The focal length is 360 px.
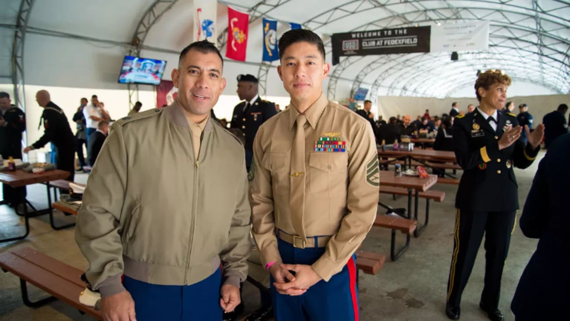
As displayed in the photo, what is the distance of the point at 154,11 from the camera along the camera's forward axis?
435 inches

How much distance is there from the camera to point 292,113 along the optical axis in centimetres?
159

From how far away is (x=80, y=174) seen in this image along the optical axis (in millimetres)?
9039

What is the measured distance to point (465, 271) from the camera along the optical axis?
2.63 meters

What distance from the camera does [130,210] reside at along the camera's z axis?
1379mm

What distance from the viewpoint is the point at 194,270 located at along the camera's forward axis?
1.41m

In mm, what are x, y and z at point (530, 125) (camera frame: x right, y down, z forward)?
(7976, -1135, 11531)

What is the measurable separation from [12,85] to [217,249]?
10039 mm

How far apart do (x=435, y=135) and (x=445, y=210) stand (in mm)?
6893

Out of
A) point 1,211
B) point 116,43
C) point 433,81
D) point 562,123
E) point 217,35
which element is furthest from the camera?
point 433,81

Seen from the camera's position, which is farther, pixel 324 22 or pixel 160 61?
pixel 324 22

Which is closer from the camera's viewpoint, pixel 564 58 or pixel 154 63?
pixel 154 63

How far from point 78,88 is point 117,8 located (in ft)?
8.39

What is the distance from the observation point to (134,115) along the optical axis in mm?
1429

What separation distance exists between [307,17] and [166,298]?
50.3 ft

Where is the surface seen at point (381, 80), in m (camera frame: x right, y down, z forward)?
(7.89, -6.47, 28.92)

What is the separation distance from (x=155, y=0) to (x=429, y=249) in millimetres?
10392

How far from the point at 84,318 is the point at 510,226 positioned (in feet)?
10.8

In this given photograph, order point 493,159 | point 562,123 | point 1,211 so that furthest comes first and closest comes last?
point 562,123, point 1,211, point 493,159

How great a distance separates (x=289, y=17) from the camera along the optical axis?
1467cm

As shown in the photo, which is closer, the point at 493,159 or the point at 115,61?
the point at 493,159

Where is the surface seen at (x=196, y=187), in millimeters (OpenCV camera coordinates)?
(-351, 107, 1410)

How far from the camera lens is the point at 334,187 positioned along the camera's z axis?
1508mm
